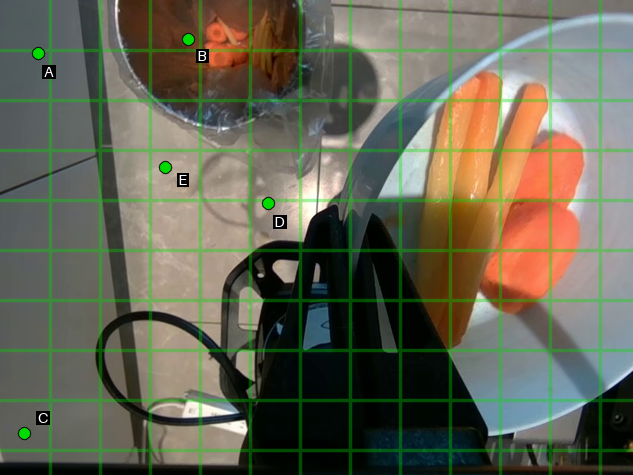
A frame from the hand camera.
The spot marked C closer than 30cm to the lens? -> No.
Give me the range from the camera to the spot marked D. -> I'd estimate 79.4cm.
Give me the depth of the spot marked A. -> 49.7cm from the camera.
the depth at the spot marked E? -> I'd say 76.5cm.
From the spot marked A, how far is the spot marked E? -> Around 28.8cm, point to point.
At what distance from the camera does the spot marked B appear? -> I'd say 58.6cm.
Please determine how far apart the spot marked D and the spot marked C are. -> Looks like 49.4cm.
